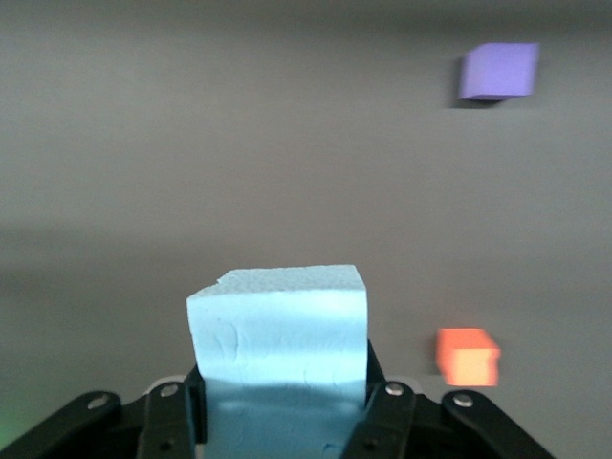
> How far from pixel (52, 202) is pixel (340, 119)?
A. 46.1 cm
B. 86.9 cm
A.
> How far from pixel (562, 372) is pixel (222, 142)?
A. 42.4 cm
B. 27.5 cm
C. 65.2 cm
C.
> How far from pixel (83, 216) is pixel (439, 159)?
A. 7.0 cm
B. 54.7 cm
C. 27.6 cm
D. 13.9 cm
B.
